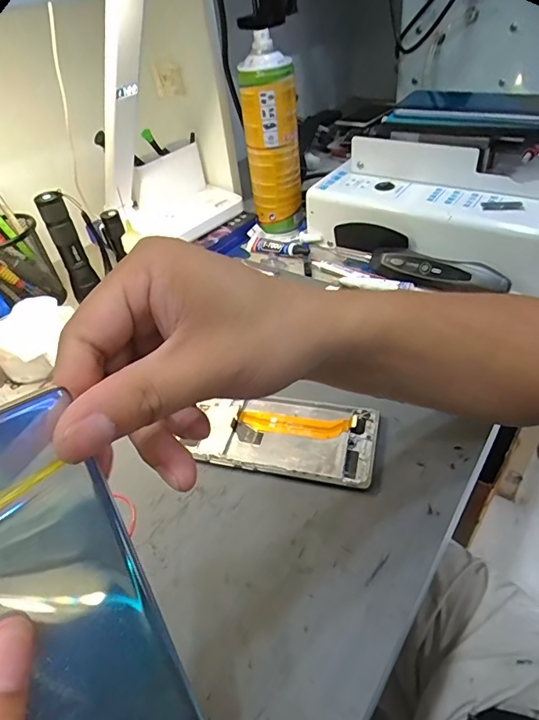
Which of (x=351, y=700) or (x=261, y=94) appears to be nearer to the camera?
(x=351, y=700)

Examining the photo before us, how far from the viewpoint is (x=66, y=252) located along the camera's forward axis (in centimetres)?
47.6

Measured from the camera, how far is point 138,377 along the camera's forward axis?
0.465 feet

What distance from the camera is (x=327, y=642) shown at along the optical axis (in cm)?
24.5

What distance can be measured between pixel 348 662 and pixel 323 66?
119.8 centimetres

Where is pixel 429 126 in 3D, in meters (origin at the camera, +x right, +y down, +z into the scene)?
(0.179, -0.261, 0.499)

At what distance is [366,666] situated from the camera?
0.234 metres

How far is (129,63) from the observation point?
40.7 cm

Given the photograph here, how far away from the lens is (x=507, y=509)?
115.0 centimetres

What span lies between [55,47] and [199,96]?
211 mm

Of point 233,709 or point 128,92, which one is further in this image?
point 128,92

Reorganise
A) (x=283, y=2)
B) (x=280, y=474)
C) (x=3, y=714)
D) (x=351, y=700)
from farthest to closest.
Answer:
(x=283, y=2)
(x=280, y=474)
(x=351, y=700)
(x=3, y=714)

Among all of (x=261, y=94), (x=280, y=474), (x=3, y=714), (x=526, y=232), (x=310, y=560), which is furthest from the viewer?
(x=261, y=94)

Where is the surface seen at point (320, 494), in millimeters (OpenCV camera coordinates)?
(35, 94, 313)

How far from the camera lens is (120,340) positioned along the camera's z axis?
15.7 centimetres

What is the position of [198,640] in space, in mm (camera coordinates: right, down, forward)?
(-40, 158, 252)

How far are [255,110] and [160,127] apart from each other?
19.4 centimetres

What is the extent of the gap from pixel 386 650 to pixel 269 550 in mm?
85

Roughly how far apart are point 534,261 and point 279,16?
1.488 feet

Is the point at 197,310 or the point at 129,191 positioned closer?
the point at 197,310

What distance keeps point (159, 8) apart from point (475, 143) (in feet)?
1.344

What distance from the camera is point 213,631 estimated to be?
254 millimetres

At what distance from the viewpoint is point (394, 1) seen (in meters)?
0.822
